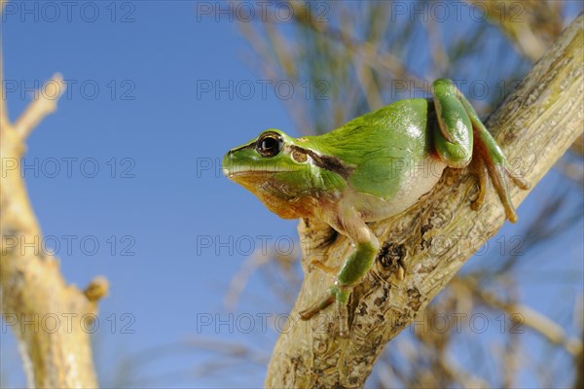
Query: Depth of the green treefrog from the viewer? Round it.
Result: Roughly 0.16 m.
